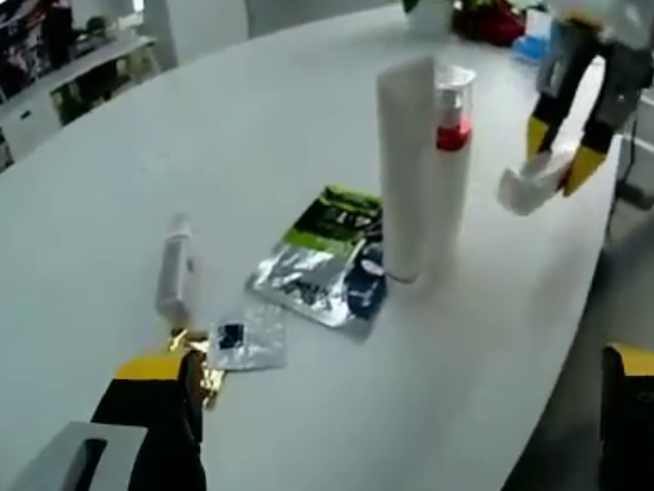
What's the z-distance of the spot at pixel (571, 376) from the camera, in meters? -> Roughly 0.210 m.
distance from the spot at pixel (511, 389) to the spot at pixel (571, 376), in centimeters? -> 5.6 cm
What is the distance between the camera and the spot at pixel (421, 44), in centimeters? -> Around 81.8 cm.
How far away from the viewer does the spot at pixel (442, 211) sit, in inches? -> I'd say 9.9 in.
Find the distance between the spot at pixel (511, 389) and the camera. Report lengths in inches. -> Approximately 8.2 in.
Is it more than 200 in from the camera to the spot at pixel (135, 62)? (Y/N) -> N
